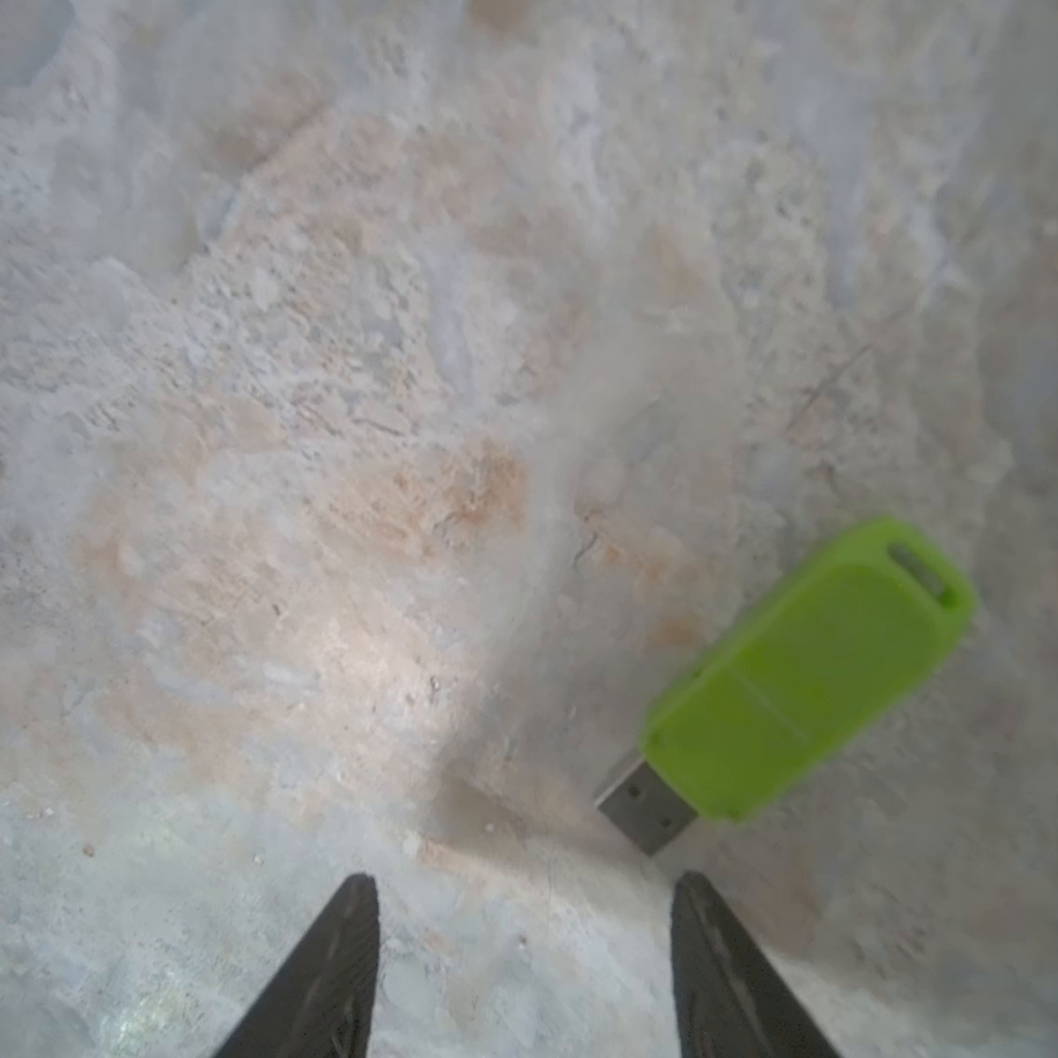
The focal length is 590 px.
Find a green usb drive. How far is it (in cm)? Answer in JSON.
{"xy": [861, 619], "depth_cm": 7.4}
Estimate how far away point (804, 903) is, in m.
0.094
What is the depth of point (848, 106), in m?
0.070
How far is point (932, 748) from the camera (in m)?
0.084
